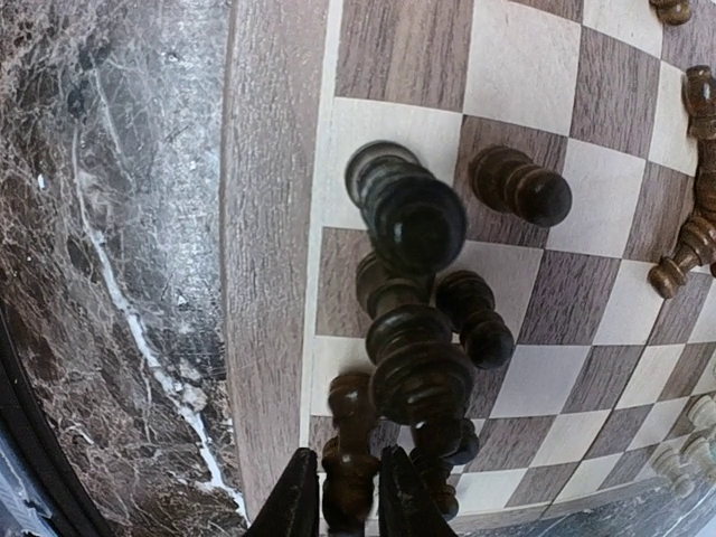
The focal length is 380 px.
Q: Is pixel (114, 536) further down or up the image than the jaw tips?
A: Pixel (114, 536) is further down in the image.
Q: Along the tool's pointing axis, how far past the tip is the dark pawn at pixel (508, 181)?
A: It's 0.3in.
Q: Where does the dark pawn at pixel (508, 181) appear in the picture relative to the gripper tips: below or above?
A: The dark pawn at pixel (508, 181) appears above the gripper tips in the picture.
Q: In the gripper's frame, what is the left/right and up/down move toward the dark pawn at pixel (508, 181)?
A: To line the gripper up with the dark pawn at pixel (508, 181) in its own frame, it should move 1.2in right and 2.9in up.
